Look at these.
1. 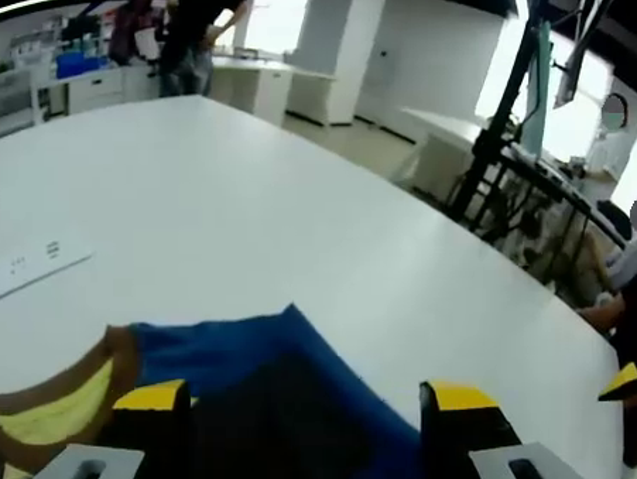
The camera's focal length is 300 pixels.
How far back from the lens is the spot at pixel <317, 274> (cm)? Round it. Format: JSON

{"result_cm": 26}

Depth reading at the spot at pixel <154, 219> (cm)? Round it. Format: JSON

{"result_cm": 27}

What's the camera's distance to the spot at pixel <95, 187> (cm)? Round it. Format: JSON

{"result_cm": 29}

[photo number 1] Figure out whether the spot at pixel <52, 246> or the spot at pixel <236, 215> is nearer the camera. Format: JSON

{"result": "spot at pixel <52, 246>"}

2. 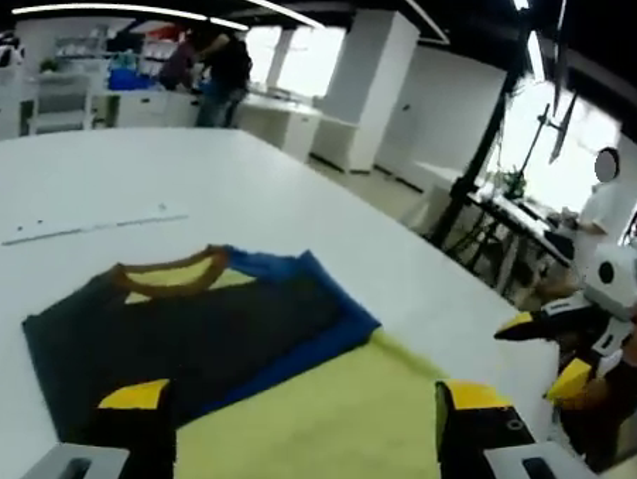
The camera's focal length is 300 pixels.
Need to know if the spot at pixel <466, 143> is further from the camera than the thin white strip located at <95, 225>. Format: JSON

{"result": true}

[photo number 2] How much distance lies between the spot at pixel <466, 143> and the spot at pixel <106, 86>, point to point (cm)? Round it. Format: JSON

{"result_cm": 441}

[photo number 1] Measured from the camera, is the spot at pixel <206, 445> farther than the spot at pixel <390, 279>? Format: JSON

{"result": false}

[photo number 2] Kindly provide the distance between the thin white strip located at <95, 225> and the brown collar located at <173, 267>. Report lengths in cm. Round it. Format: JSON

{"result_cm": 14}

